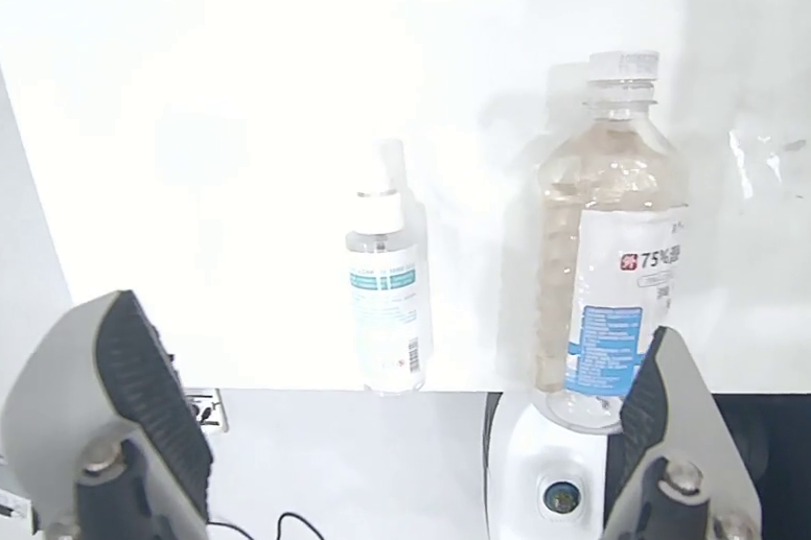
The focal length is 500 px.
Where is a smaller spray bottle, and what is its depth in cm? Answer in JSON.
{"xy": [383, 251], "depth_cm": 25.9}
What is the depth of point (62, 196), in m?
0.302
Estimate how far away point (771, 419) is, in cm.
71.3
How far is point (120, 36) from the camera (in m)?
0.261
